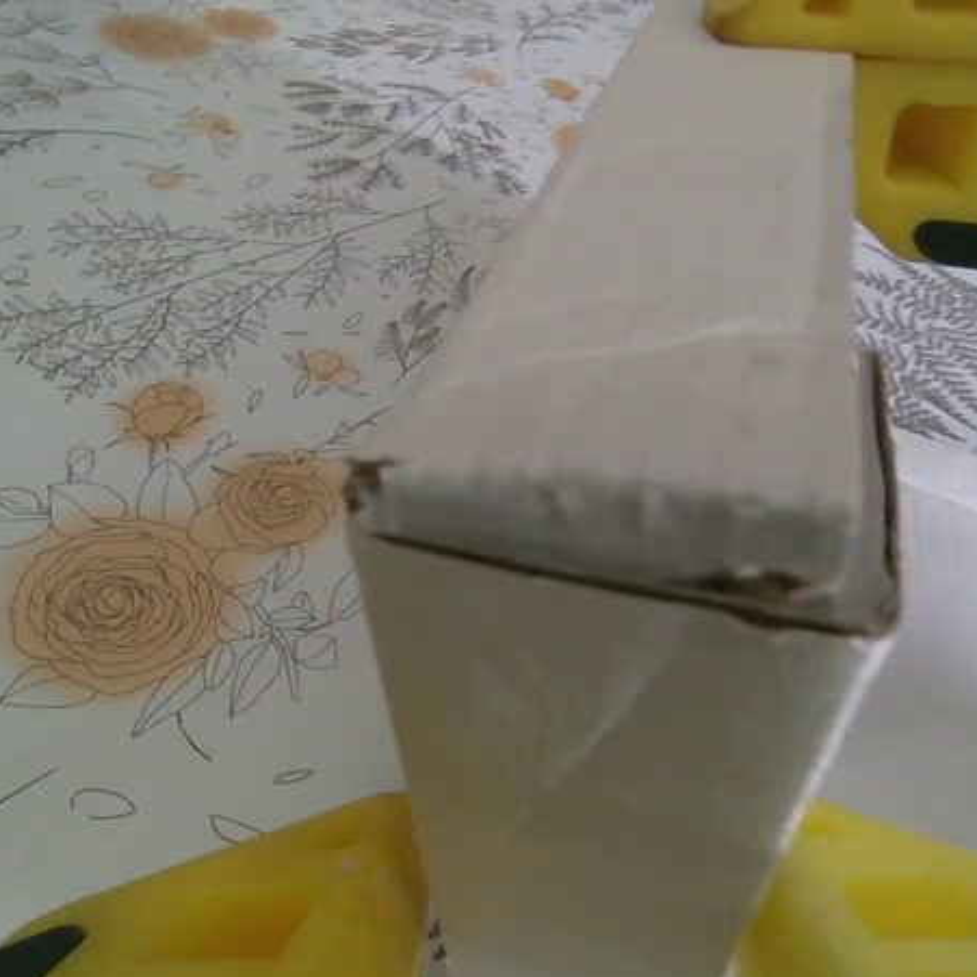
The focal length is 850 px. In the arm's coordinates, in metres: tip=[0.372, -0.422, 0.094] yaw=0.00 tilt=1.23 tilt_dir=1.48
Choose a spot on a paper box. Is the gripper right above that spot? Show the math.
Paper box: at (637, 432)
Where the gripper would land: (573, 830)
Error right in the image ≈ -0.012 m, ignoring height (the point only appears right of the landing spot because of the viewpoint)
Error up in the image ≈ -0.005 m, ignoring height (the point only appears above the landing spot because of the viewpoint)
Image right, in the arm's axes = (cos(yaw), sin(yaw)) = (cos(0.00), sin(0.00)) = (1.000, 0.000)
Image up, in the arm's axes = (-sin(yaw), cos(yaw)) = (0.000, 1.000)
Move = error right × image right + error up × image up = -0.012 × (1.000, 0.000) + (-0.005) × (0.000, 1.000) = (-0.012, -0.005) m
Target = tip + move = (0.372, -0.422) + (-0.012, -0.005) = (0.360, -0.427) m
Length of the move = √((-0.012)² + (-0.005)²) = 0.013 m
Lined up (within 0.02 m)? 0.013 < 0.02, so yes
